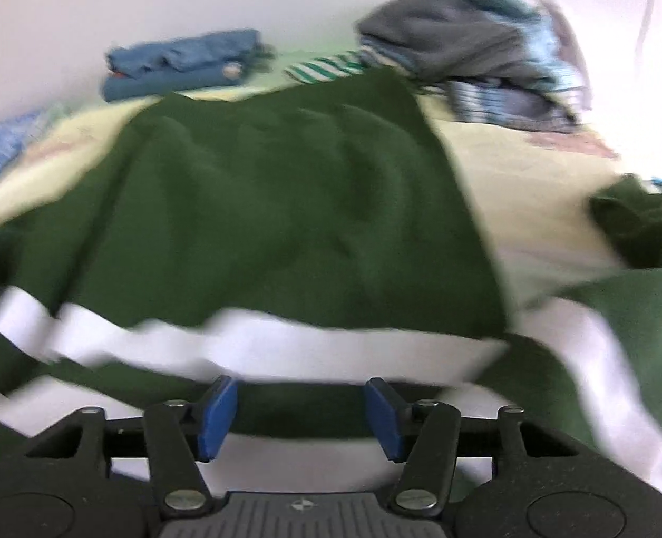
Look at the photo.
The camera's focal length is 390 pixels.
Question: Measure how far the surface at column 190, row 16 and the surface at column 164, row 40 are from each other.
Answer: 7.3 centimetres

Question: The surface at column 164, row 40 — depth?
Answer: 61.7 centimetres

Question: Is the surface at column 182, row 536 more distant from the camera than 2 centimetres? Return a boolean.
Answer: true

